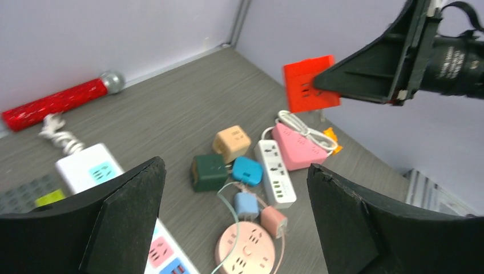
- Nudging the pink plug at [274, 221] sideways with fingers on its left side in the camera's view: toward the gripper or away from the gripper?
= away from the gripper
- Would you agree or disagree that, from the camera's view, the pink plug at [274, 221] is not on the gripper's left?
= agree
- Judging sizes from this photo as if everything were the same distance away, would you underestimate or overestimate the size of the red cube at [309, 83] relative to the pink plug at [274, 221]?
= overestimate
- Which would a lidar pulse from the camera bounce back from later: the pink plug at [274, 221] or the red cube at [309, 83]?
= the pink plug
